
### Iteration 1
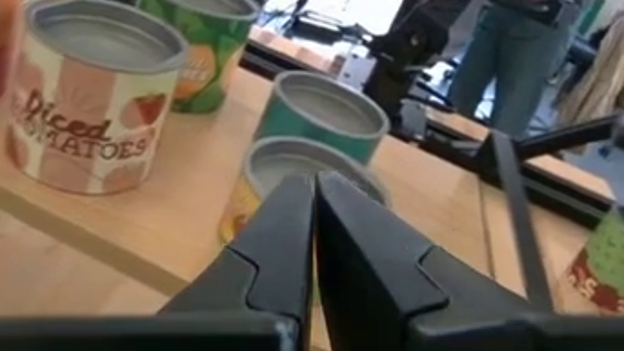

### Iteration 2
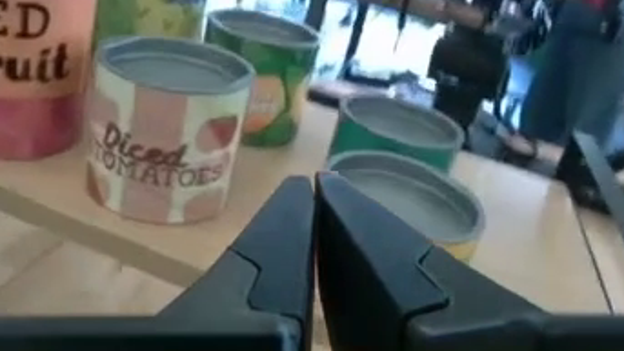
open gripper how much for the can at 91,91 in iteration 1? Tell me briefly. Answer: 6 cm, roughly.
